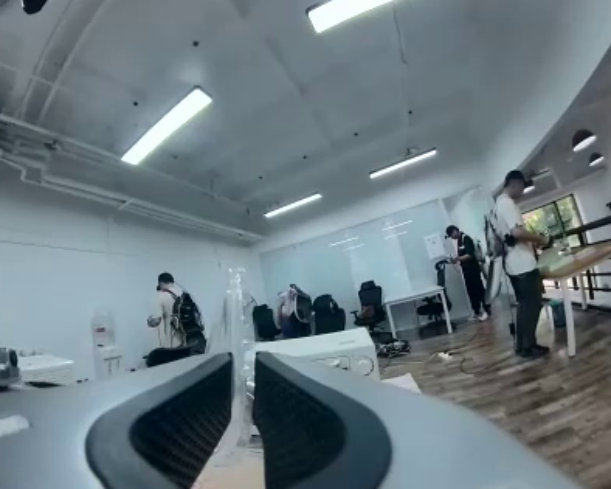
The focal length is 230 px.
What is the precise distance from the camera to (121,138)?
94.04 inches

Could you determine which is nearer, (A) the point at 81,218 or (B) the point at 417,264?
(A) the point at 81,218

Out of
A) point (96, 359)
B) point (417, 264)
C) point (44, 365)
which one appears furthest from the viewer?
point (417, 264)

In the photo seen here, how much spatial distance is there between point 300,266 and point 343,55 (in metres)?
4.07

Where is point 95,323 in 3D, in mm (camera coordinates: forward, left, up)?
(1943, 2372, -975)

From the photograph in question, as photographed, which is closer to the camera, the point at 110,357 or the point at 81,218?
the point at 110,357

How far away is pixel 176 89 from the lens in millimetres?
2095

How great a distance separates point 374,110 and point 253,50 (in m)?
2.31

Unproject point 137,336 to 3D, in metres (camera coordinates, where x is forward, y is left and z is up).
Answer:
(2.487, 2.182, -1.278)

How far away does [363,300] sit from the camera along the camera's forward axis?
4.57 m

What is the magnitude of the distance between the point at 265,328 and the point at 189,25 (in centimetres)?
512.1

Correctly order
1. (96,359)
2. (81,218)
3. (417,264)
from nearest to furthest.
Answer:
(96,359) < (81,218) < (417,264)

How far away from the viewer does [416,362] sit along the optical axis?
110.07 inches

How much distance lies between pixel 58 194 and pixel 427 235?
6.03 metres

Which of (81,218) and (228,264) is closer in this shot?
(81,218)

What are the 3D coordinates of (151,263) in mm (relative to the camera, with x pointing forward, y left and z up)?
(3067, 2341, -307)

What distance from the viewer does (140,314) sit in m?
2.63

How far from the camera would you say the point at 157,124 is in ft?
5.28

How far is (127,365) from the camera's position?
221.4 centimetres

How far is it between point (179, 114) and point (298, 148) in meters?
2.71

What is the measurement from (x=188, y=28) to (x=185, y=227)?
3243 mm

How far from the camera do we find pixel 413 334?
402.0 cm

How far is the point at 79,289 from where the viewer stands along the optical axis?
1.95 meters
